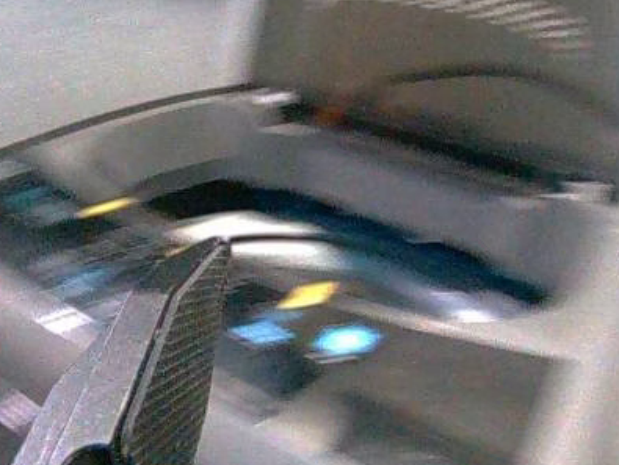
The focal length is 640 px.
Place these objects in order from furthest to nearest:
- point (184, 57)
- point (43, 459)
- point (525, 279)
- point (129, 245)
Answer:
point (184, 57) > point (525, 279) > point (129, 245) > point (43, 459)

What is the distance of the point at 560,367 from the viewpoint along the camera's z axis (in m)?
0.304

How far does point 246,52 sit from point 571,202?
379 millimetres

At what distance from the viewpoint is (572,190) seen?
53.3cm

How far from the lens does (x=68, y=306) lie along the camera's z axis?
33.7 cm

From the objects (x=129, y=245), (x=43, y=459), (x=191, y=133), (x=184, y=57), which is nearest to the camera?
(x=43, y=459)

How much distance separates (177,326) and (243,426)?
19.6cm

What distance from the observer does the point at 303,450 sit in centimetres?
26.1

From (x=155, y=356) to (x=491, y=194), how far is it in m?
0.511

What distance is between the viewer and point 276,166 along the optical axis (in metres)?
0.662

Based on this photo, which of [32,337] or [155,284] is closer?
[155,284]

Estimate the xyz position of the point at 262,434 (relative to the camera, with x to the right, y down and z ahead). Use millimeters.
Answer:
(-19, 81, 267)

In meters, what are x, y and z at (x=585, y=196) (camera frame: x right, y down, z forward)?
(0.237, -0.031, 0.526)

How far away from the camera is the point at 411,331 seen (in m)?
0.320

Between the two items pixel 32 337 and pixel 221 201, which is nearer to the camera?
pixel 32 337

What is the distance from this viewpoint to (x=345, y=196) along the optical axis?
0.636 m

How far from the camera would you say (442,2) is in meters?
0.575

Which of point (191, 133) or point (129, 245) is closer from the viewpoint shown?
point (129, 245)

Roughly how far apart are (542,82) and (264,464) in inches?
16.81

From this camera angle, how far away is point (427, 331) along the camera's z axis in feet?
1.053

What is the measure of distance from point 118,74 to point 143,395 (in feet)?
2.437

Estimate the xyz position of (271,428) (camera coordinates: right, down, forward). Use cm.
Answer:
(-1.5, 8.0, 27.0)

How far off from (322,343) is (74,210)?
20.0 centimetres
